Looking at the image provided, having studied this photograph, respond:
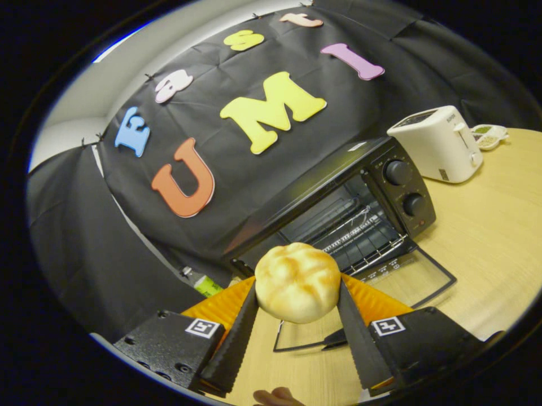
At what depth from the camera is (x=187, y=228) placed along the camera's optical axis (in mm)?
736

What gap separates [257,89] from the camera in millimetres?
630

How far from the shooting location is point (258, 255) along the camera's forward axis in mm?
317

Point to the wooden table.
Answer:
(496, 237)

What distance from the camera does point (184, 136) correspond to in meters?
0.709

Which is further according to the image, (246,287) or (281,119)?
(281,119)

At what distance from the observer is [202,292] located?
1.437 ft

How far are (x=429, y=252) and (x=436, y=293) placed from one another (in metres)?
0.087

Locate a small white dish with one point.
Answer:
[489, 136]

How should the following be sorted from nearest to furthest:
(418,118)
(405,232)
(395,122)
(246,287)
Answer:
(246,287)
(405,232)
(418,118)
(395,122)

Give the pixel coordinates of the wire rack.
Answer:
[361,237]

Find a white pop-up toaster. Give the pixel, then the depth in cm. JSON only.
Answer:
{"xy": [440, 144], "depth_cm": 20.7}

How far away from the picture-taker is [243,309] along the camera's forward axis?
0.294 feet

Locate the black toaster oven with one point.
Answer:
[326,203]

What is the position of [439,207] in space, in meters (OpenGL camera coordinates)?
(0.323, -0.005, -0.248)

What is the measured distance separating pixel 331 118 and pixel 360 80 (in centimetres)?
25.4

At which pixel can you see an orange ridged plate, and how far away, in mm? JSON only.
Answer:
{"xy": [226, 307], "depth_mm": 91}

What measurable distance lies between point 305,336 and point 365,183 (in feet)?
0.930

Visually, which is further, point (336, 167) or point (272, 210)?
point (272, 210)

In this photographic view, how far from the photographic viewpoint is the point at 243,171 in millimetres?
657

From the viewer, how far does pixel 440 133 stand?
0.625ft

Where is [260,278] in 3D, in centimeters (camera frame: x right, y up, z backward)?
(-0.9, -6.3, -12.6)

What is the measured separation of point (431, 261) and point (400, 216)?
9.5cm
